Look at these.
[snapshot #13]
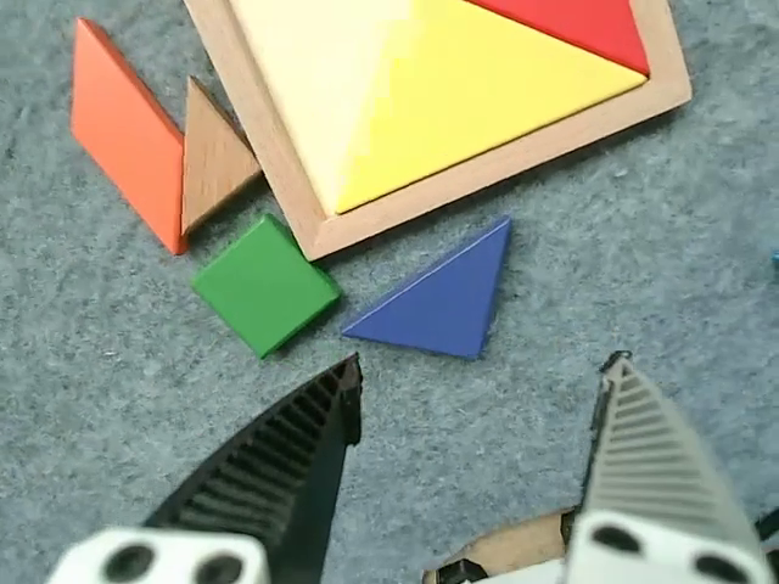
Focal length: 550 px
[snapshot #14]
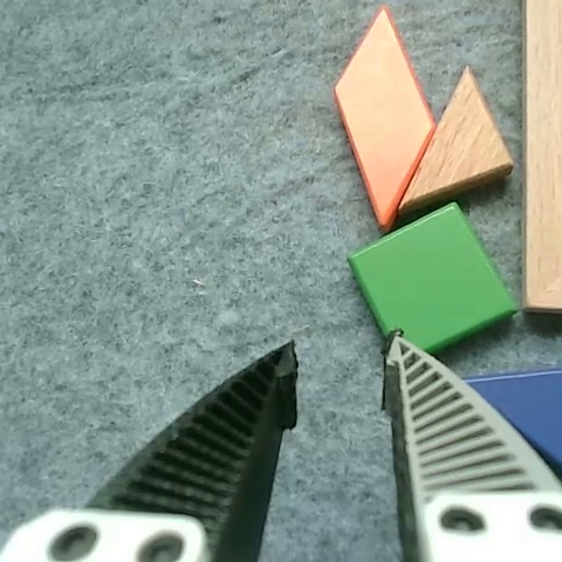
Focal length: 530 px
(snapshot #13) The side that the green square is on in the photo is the left.
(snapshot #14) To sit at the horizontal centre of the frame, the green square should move left.
